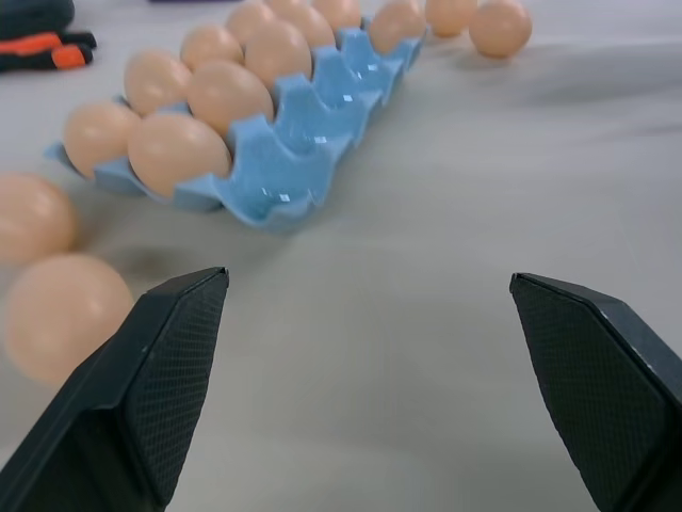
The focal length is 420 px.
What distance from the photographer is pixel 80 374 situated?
61 mm

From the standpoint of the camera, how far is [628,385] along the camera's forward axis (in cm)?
6.3

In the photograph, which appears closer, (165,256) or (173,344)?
(173,344)

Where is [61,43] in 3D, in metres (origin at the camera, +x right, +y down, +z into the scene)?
(-0.252, -0.194, 0.378)

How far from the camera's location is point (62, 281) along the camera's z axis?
136 millimetres

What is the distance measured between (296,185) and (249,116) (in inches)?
1.66

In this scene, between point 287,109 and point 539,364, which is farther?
point 287,109

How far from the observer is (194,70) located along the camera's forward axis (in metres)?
0.234

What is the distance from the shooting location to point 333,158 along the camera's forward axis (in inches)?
7.59

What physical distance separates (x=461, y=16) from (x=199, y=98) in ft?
0.826

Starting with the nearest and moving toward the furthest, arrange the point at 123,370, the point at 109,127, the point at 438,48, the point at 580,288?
the point at 123,370
the point at 580,288
the point at 109,127
the point at 438,48

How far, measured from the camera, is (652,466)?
5.9 centimetres

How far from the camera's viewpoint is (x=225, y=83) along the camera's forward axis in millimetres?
204

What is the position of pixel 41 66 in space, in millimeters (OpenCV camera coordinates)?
(-267, -171, 374)

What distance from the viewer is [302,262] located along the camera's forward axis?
0.183 m

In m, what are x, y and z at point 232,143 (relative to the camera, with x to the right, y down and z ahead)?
(-0.050, -0.053, 0.198)

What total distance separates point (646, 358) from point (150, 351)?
0.074 metres

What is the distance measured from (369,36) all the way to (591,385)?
10.72 inches

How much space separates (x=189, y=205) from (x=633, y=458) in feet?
0.592

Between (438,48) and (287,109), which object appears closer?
(287,109)

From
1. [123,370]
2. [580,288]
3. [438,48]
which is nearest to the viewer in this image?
[123,370]

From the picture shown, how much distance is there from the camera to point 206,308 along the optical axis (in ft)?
0.287
